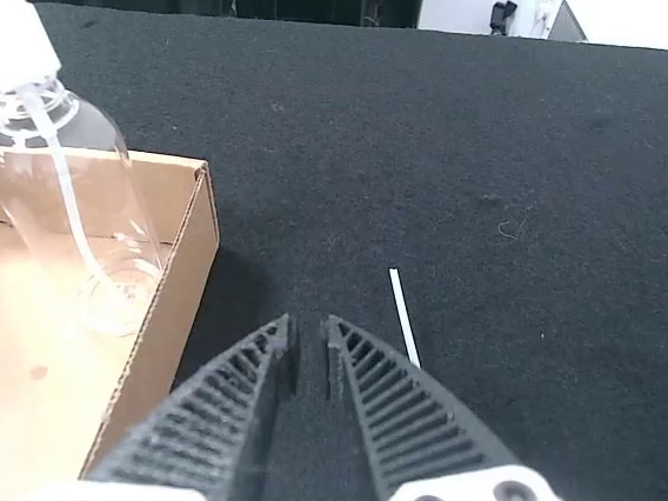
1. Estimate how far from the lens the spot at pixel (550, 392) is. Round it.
24cm
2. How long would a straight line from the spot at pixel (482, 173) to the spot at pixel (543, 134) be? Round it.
6cm
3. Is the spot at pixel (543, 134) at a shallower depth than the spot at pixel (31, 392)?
No
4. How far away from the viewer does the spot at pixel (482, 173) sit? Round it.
32cm
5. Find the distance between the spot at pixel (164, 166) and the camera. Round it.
23cm
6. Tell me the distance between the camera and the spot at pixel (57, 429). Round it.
21cm
